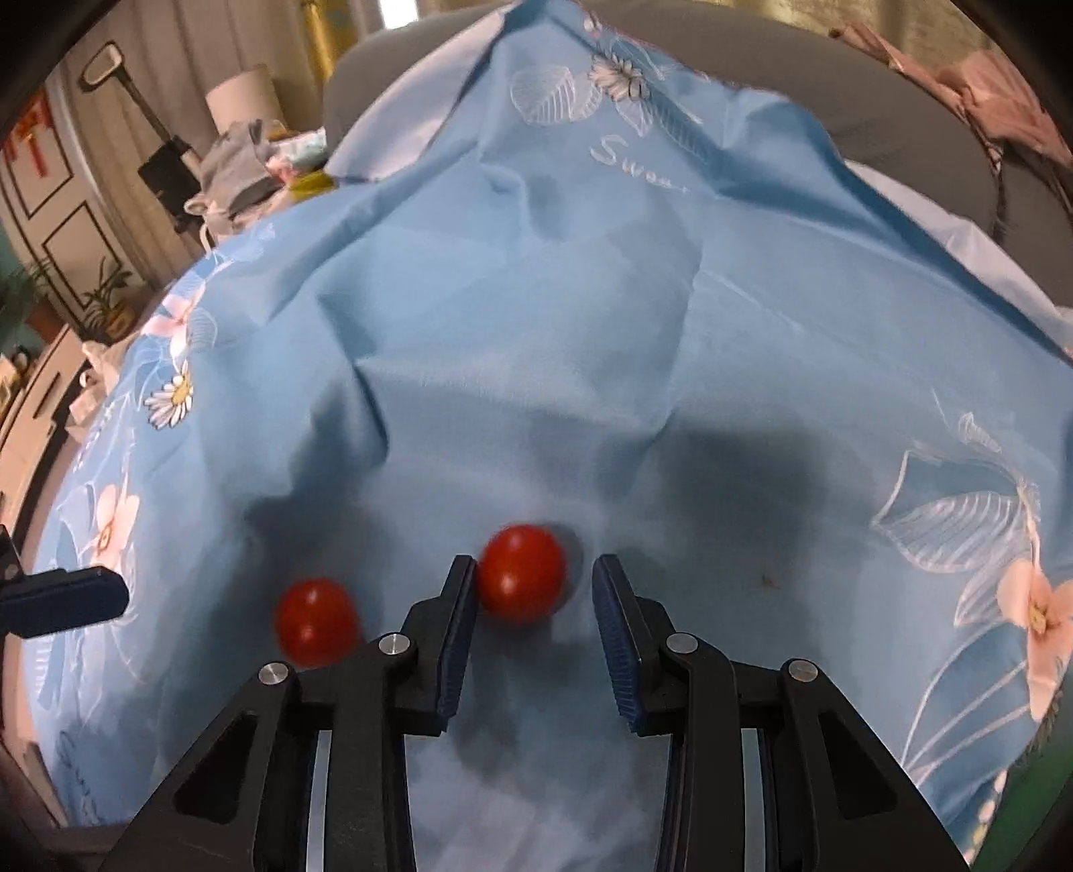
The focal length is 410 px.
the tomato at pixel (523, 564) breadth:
25 millimetres.
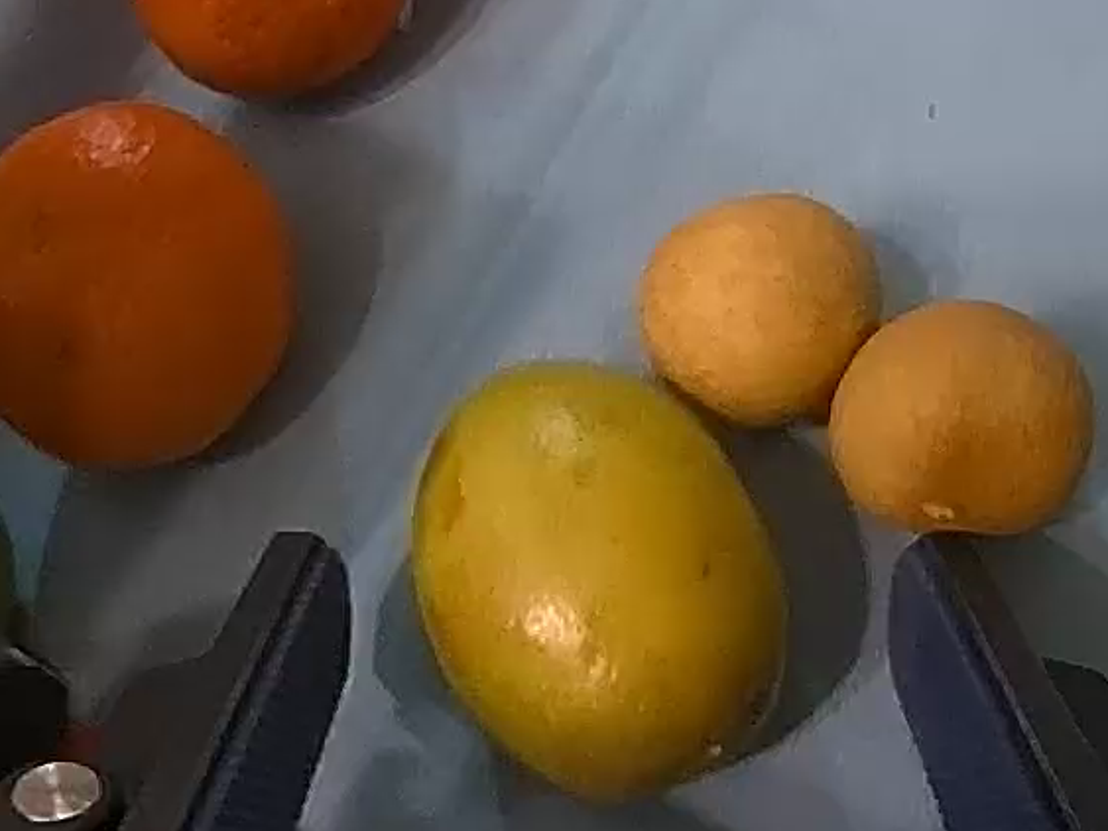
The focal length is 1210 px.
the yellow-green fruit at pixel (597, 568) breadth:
33 millimetres.
